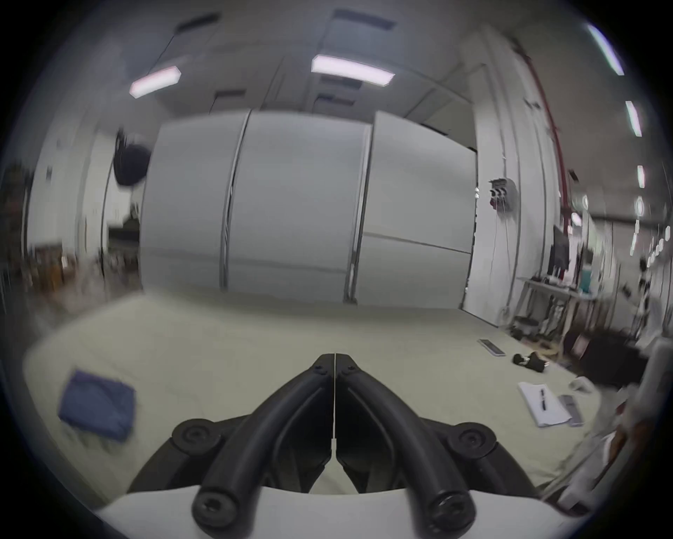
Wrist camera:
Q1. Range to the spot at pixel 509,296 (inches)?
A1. Close to 67.9 inches.

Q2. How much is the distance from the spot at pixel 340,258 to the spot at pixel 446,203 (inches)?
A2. About 43.2 inches, straight-line.

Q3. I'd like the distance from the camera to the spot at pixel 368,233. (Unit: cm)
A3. It's 151.6 centimeters away.

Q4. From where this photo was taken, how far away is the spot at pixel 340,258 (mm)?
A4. It's 1532 millimeters away.

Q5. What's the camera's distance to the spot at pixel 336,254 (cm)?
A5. Approximately 152.3 centimeters.

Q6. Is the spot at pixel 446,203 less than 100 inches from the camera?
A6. yes

